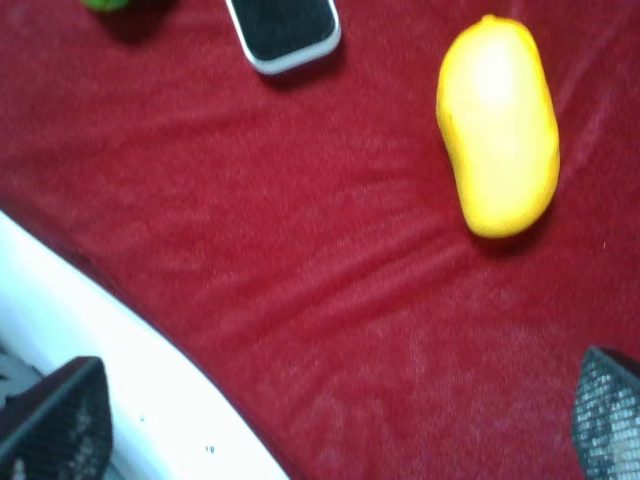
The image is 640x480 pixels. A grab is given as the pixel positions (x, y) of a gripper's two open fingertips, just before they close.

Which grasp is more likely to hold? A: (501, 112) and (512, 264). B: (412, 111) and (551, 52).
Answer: B

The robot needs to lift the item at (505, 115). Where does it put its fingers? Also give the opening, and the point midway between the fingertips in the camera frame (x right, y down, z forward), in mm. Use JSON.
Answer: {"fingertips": [[422, 149], [564, 111]], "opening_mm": 82, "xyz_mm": [98, -63, 354]}

